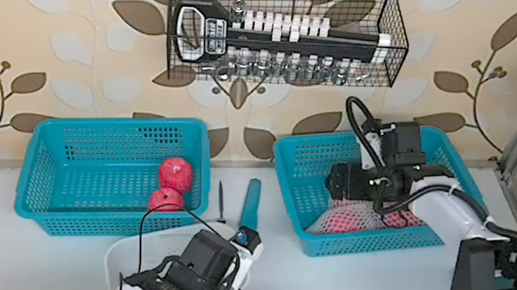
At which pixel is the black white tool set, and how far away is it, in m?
(206, 29), 0.851 m
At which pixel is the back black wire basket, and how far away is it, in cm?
(266, 19), 82.8 cm
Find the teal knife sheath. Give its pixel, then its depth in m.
(253, 200), 1.172 m
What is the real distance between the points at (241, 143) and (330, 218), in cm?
28.7
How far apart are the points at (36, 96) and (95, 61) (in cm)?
14.6
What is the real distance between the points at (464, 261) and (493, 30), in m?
0.575
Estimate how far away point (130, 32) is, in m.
1.024
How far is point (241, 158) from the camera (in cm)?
126.3
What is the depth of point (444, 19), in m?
1.000
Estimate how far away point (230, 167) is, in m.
1.266
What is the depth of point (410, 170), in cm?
86.0
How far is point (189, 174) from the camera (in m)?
1.147
